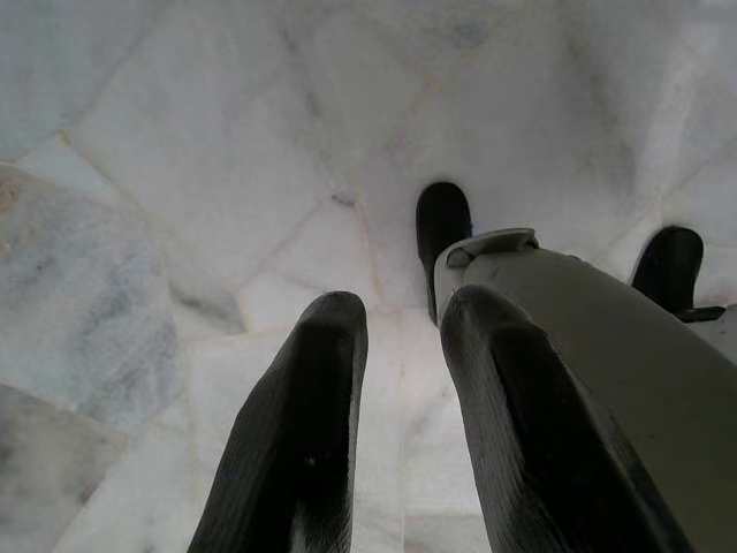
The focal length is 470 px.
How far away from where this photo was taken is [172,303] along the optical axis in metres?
0.67

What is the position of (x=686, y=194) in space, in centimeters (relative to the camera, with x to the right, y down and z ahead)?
(41.1, -10.7, 60.8)

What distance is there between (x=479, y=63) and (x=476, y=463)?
0.60 metres

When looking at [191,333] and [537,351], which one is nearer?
[537,351]

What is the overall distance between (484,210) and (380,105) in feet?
0.63

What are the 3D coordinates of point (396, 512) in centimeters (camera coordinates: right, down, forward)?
(3.7, 35.6, 70.4)

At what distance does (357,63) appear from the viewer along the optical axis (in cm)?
59.7

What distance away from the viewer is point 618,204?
2.013 feet

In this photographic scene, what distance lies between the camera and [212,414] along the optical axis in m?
0.70

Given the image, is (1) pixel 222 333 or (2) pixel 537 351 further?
(1) pixel 222 333

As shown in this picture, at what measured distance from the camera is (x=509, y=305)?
0.09 metres

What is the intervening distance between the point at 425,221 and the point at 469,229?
58 millimetres

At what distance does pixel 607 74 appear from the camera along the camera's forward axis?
23.35 inches

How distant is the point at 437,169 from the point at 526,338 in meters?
0.56

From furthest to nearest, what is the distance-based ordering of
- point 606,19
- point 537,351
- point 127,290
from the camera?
1. point 127,290
2. point 606,19
3. point 537,351

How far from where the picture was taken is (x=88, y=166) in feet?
2.09

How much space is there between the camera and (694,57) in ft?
1.93

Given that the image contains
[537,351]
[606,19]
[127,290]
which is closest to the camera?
[537,351]

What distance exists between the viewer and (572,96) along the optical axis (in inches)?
23.52

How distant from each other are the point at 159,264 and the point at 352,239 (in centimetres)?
27.7

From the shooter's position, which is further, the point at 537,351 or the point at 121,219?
the point at 121,219

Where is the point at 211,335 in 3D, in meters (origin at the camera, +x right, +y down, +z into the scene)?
(-0.232, 0.086, 0.674)

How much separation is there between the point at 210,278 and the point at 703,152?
0.68 metres
